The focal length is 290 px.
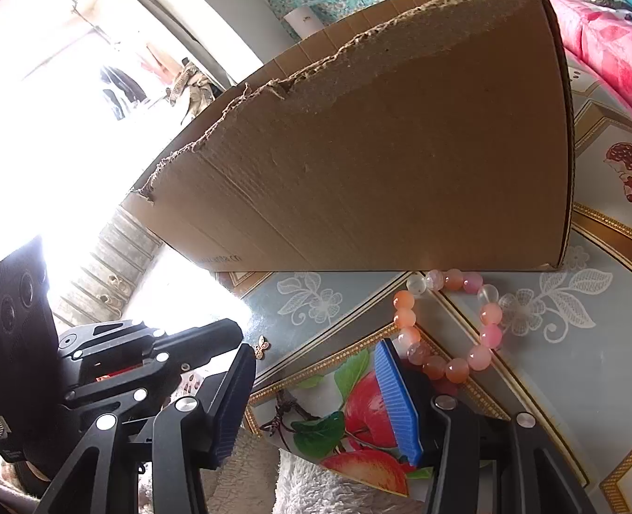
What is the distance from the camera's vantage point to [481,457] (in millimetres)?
56

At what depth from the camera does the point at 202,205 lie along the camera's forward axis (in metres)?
0.160

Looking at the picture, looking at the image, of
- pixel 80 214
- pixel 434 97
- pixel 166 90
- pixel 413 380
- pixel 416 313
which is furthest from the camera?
pixel 166 90

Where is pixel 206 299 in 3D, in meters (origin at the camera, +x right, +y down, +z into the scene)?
(-0.103, 0.039, 0.252)

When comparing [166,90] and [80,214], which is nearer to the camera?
[80,214]

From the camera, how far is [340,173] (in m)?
0.104

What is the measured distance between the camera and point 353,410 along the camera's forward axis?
0.115 metres

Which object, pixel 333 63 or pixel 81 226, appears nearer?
pixel 333 63

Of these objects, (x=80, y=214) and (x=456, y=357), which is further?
(x=80, y=214)

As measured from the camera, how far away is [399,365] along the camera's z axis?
9.5 centimetres

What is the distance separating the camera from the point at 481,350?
0.306 ft

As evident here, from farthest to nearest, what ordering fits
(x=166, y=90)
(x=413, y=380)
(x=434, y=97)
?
(x=166, y=90) → (x=413, y=380) → (x=434, y=97)

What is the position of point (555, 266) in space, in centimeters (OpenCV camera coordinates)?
(10.5, 0.2, 9.4)

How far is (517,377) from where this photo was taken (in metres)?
0.083

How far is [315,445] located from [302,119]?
13.5cm

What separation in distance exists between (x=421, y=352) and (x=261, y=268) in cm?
14.2

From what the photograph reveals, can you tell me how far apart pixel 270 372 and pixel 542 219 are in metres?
0.156

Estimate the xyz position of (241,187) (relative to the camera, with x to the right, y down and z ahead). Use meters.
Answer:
(-0.036, -0.034, 0.134)

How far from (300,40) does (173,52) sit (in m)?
1.168

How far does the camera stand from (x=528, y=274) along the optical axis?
104mm

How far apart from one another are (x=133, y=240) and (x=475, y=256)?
2.700 metres

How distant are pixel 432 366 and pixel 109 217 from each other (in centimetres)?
271.3

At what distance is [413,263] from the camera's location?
0.136 m
